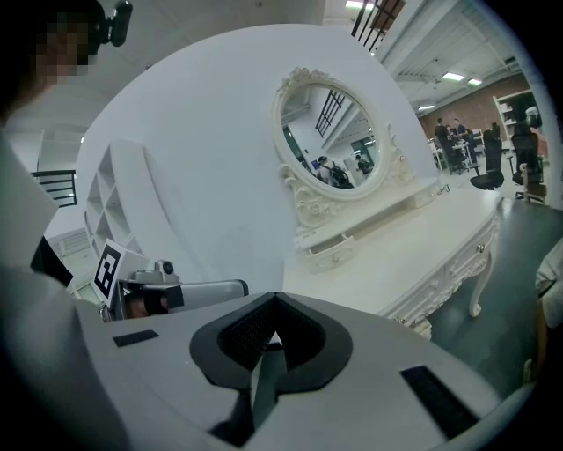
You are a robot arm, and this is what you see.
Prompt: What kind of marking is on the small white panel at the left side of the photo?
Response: It has a black-and-white square marker pattern, like a fiducial tag.

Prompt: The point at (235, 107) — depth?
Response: Around 53.4cm.

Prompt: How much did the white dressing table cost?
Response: The photo can't show what the dressing table cost, so I can't tell.

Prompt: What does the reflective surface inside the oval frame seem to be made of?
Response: Mirrored glass

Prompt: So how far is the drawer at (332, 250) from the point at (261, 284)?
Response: Around 50.6cm.

